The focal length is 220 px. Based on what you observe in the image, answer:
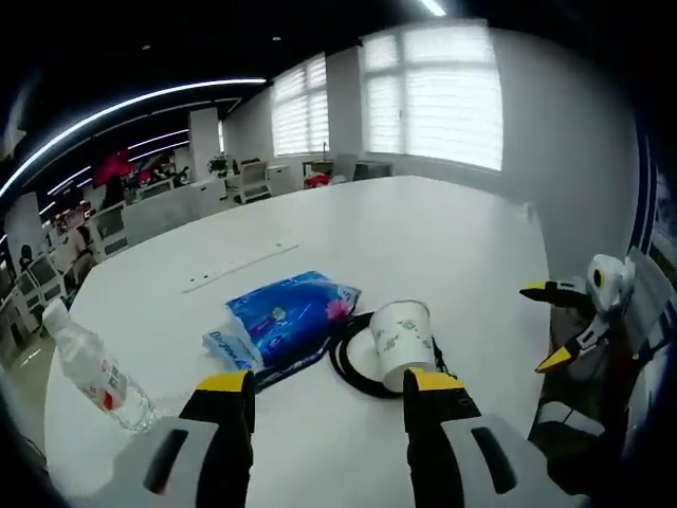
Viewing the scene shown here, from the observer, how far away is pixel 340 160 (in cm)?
238.3

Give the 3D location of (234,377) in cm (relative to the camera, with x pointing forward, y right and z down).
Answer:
(9.0, -4.8, 5.1)

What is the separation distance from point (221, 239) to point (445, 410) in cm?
71.7

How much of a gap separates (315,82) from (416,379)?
3.807 metres

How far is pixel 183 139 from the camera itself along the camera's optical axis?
3942 millimetres

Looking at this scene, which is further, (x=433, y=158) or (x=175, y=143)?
(x=175, y=143)

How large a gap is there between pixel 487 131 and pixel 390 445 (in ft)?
7.557

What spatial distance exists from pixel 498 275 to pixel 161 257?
0.950 meters

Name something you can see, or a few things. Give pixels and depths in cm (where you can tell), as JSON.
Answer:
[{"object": "blue tissue pack", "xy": [284, 318], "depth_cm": 25.5}, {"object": "coiled black cable", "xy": [349, 365]}, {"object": "thin white strip", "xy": [238, 267], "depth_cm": 47.8}, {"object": "round white table", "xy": [445, 243], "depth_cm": 54.7}, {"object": "clear water bottle", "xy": [89, 370]}, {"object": "tipped white paper cup", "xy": [402, 338], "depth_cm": 20.4}]

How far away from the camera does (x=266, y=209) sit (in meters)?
0.919

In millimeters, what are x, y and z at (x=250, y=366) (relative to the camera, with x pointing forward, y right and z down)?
(226, -97, 111)

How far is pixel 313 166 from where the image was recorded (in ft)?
8.937

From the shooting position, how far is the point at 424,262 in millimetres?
467

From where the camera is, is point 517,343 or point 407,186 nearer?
point 517,343

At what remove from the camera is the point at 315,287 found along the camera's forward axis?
286 millimetres

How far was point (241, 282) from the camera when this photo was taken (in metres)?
0.426

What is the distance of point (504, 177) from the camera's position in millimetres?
1446

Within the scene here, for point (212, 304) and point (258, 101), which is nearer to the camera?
point (212, 304)
